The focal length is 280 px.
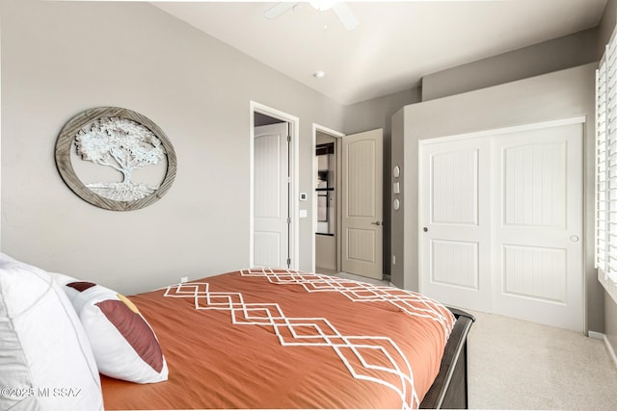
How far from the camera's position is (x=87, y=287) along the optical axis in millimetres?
882

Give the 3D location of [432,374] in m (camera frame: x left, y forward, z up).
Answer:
(-0.47, 1.07, -0.64)

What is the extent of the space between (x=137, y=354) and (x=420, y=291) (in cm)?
338

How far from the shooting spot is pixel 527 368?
2.03m

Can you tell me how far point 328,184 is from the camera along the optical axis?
5043 millimetres

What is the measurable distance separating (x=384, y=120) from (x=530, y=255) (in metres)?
2.64

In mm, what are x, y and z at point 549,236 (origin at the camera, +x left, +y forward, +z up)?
(-2357, 2760, -301)

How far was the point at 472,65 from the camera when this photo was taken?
133 inches

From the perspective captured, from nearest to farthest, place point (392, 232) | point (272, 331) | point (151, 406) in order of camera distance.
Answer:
point (151, 406)
point (272, 331)
point (392, 232)

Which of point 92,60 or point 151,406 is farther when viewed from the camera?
point 92,60

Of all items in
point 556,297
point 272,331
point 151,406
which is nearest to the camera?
point 151,406

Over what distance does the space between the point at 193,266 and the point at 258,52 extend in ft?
7.77

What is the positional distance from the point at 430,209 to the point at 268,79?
2532 mm

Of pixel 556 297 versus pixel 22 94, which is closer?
pixel 22 94

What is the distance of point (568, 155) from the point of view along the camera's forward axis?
267 centimetres

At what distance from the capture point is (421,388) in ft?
3.19

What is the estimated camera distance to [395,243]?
3943 mm

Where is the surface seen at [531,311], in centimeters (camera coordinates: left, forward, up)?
(-226, 287, -108)

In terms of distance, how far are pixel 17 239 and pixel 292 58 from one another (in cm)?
290

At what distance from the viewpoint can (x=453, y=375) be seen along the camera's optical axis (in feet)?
4.11

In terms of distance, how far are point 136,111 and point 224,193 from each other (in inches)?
41.2

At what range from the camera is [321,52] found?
3113mm

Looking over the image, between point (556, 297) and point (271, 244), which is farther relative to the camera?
point (271, 244)
